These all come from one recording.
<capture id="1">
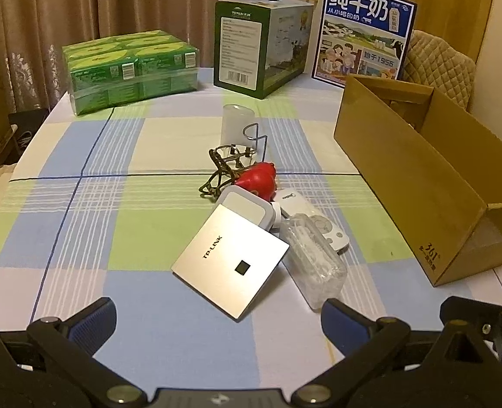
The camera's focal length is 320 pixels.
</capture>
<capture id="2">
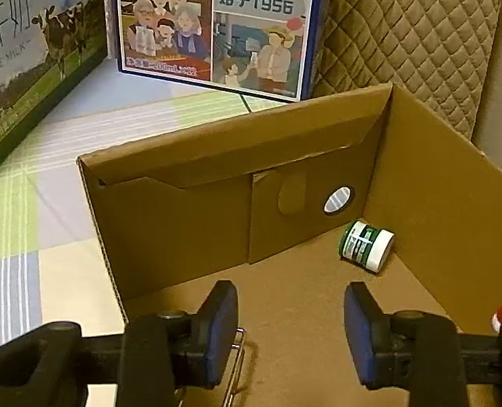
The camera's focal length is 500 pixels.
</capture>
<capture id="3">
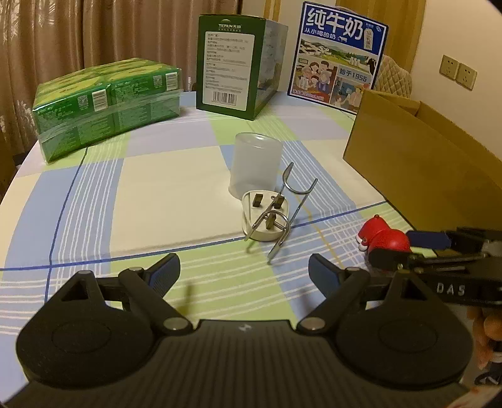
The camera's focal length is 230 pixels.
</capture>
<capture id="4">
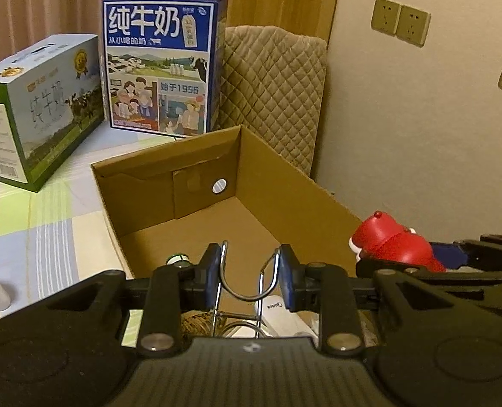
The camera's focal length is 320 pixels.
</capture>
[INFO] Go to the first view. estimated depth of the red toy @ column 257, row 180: 40cm
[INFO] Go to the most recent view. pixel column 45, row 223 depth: 42cm
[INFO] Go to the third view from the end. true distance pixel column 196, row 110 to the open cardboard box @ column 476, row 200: 32cm
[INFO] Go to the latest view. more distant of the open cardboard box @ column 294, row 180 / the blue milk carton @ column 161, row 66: the blue milk carton
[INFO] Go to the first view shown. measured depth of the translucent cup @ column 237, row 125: 47cm
